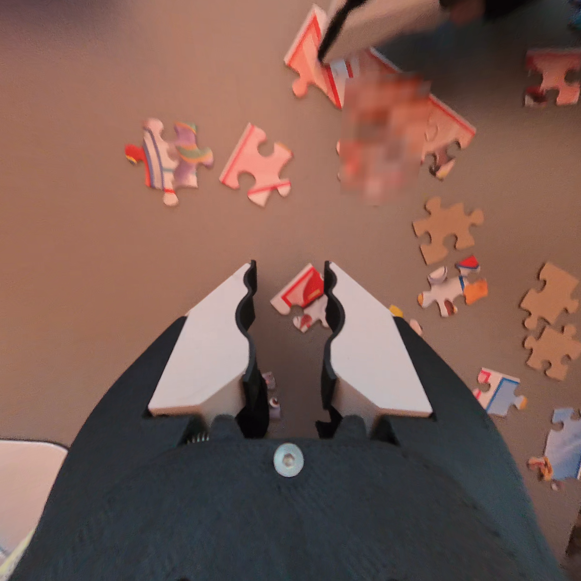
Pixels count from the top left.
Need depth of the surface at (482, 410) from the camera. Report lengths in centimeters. The camera is 6cm from the surface at (482, 410).
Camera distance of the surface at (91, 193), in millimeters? Estimated at 155mm.
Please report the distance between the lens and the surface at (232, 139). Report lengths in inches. Maybe 6in.
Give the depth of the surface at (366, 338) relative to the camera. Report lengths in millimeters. It's 83mm away.
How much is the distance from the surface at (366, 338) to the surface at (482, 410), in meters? 0.03m
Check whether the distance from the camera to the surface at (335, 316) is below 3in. no
